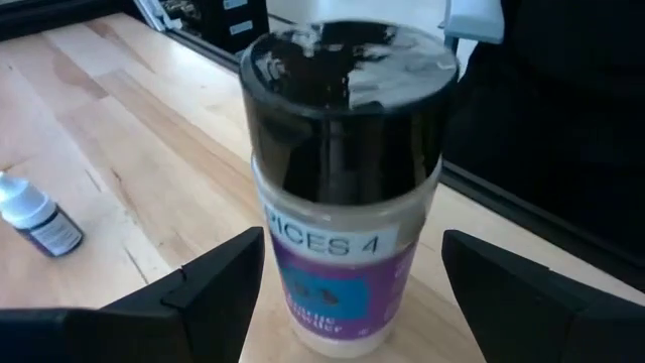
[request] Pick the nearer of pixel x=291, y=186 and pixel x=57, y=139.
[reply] pixel x=291, y=186
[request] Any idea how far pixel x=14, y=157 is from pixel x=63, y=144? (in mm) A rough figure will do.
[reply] 29 millimetres
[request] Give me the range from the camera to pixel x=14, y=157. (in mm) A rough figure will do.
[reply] 221 millimetres
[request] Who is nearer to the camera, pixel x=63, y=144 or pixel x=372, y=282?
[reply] pixel x=372, y=282
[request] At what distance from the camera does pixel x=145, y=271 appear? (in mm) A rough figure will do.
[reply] 157 millimetres
